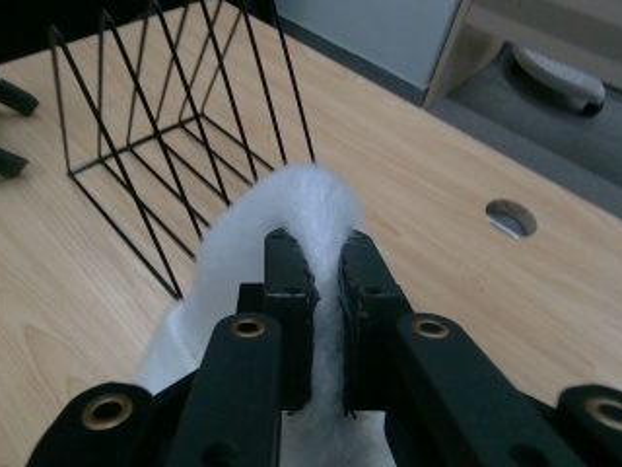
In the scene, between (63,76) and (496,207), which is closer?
(496,207)

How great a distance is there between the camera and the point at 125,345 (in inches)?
11.40

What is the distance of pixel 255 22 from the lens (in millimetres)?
624

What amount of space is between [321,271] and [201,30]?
0.599 meters

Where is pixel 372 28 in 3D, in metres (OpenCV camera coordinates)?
(0.217, -0.738, 1.533)

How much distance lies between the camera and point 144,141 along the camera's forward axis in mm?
426

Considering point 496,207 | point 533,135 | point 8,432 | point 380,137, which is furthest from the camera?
point 533,135

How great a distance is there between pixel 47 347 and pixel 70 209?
132mm

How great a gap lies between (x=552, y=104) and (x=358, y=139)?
1563 millimetres

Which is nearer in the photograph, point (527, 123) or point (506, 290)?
point (506, 290)

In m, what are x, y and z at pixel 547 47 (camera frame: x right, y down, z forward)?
(0.672, -0.531, 1.253)

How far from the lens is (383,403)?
8.2 cm

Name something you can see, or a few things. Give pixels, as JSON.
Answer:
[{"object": "white beanie", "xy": [296, 209]}, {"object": "wire rack", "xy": [179, 125]}]

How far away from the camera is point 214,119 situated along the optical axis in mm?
464

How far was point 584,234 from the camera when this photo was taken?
425 mm

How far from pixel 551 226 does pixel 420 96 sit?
4.088ft

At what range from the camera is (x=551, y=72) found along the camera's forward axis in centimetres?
163.8

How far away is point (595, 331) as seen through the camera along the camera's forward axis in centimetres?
35.4
